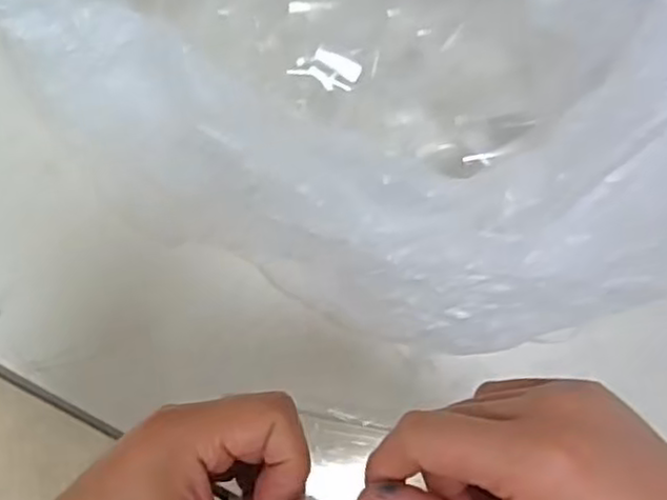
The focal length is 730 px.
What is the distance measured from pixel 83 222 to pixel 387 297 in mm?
284

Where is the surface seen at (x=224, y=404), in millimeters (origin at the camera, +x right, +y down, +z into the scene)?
(-41, 58, 269)

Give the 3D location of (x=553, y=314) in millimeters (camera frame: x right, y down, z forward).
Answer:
(152, 48, 565)

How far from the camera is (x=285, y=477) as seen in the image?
271mm

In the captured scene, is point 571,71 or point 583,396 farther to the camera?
point 571,71

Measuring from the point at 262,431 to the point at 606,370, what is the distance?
49.4cm

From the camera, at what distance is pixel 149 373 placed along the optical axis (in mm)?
633

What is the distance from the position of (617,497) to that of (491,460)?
1.54 inches

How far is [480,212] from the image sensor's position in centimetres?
57.3

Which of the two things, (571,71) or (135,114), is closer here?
(135,114)

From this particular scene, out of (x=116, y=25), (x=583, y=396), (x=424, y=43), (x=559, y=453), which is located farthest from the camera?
(x=424, y=43)

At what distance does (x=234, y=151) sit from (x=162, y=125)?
0.196 feet

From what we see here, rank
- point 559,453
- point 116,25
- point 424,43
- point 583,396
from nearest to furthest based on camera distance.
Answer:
1. point 559,453
2. point 583,396
3. point 116,25
4. point 424,43

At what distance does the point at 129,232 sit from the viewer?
0.643 meters

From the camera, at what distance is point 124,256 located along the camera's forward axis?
0.643m

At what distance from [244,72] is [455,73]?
0.192 metres

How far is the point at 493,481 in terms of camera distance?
260mm

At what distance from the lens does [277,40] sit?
0.706 metres

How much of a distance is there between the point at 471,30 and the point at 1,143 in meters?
0.443

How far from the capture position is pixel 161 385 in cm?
63.0

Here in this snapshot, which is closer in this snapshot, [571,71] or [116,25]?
[116,25]

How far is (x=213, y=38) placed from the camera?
2.266ft

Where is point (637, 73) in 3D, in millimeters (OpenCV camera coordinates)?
(196, -115, 561)
